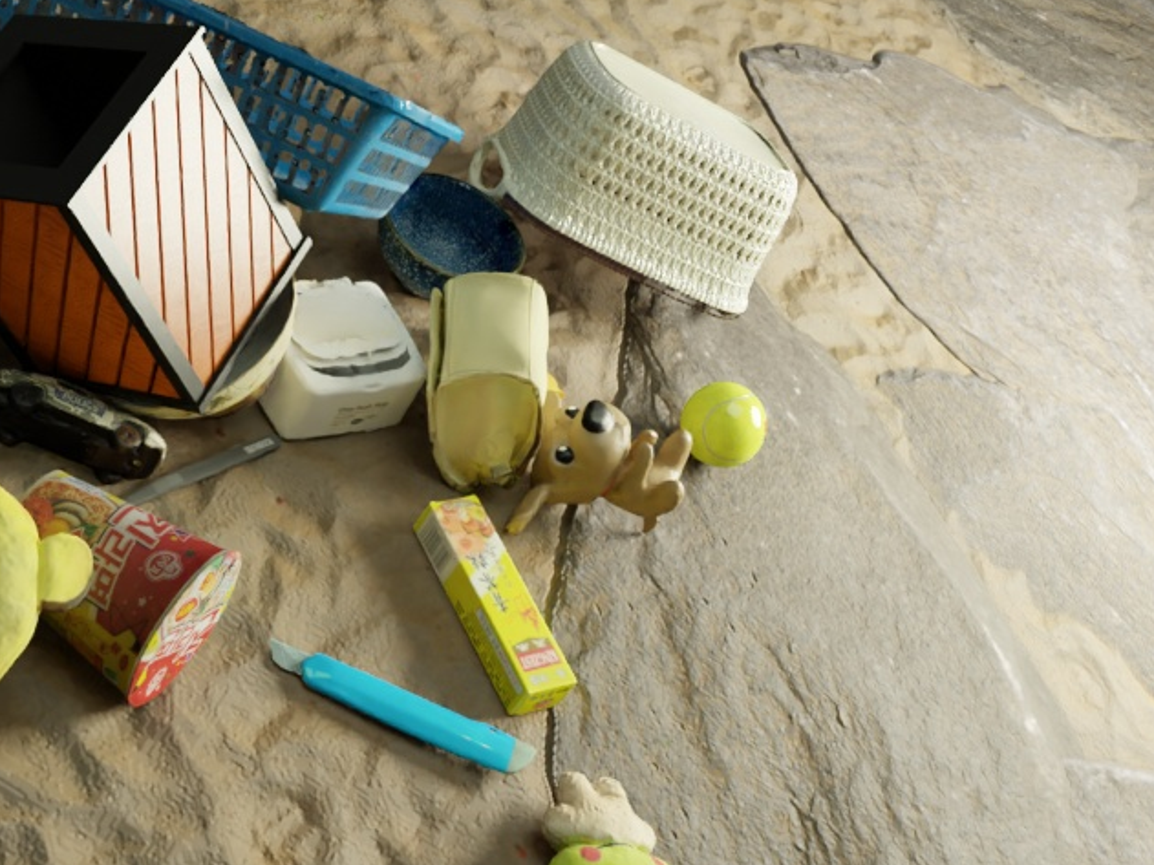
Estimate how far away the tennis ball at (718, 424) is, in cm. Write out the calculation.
Endpoints: (678, 424), (767, 424)
True size ≈ 6.7 cm
Size in pixels = 767 - 678 = 89 px
Focal length ≈ 1680 px
Depth = focal length × true size / size in pixels = 1680 × 6.7 / 89 = 126.5 cm
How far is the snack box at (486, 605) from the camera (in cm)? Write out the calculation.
Endpoints: (438, 500), (548, 708)
True size ≈ 15.1 cm
Size in pixels = √((548 - 438)² + (708 - 500)²) = 235 px
Depth = focal length × true size / size in pixels = 1680 × 15.1 / 235 = 107.9 cm
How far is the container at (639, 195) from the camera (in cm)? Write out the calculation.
Endpoints: (519, 106), (776, 243)
True size ≈ 23.5 cm
Size in pixels = √((776 - 519)² + (243 - 106)²) = 291 px
Depth = focal length × true size / size in pixels = 1680 × 23.5 / 291 = 135.7 cm
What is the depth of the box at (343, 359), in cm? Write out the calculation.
Endpoints: (267, 385), (423, 385)
True size ≈ 10.5 cm
Size in pixels = 423 - 267 = 156 px
Depth = focal length × true size / size in pixels = 1680 × 10.5 / 156 = 113.1 cm
